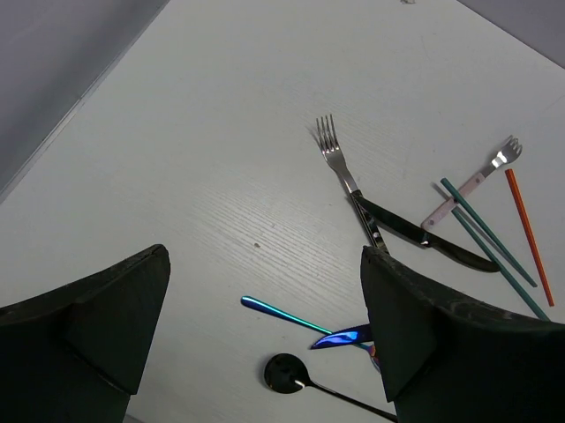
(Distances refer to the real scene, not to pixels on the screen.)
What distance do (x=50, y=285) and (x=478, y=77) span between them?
2.005ft

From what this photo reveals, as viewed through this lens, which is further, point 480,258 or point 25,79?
point 480,258

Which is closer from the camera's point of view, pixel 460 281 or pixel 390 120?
pixel 460 281

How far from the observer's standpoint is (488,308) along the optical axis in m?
0.08

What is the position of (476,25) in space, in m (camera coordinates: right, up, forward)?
(0.308, 0.292, 0.527)

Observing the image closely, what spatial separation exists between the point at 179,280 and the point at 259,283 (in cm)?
8.6

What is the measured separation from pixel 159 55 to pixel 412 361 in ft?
1.45

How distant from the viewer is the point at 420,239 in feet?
1.39

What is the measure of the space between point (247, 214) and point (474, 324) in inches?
13.40

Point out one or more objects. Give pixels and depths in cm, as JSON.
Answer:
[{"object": "silver fork", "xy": [340, 162], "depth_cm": 43.0}, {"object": "black-bowled spoon", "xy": [287, 373], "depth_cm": 35.5}, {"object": "dark knife", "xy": [424, 233], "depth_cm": 42.5}]

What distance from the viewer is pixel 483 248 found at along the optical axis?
0.44m

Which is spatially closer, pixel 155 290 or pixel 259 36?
pixel 155 290

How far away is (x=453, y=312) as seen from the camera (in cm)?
7.6

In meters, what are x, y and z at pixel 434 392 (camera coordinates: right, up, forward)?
(0.037, -0.041, 0.079)

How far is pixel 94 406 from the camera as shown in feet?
0.30

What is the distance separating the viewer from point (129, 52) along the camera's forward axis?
0.41 m

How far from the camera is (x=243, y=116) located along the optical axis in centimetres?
42.2

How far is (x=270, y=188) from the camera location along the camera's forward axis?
40.9cm
